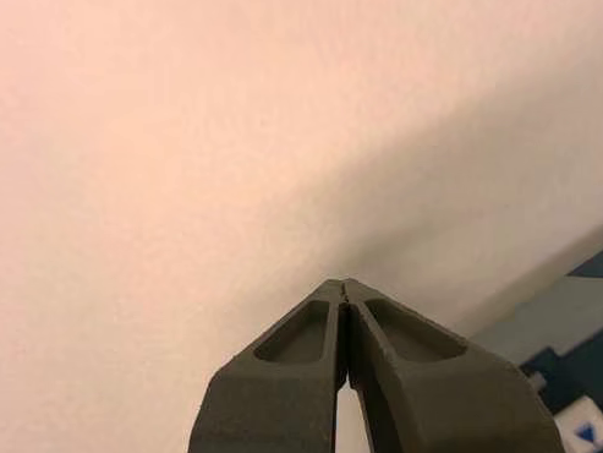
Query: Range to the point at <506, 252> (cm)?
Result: 28.1
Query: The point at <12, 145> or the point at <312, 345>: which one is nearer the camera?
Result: point at <312, 345>
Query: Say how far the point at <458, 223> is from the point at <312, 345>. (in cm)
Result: 20.8
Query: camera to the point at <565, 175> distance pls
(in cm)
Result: 27.8
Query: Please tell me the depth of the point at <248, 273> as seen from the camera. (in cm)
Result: 30.7
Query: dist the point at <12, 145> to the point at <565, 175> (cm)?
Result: 33.5
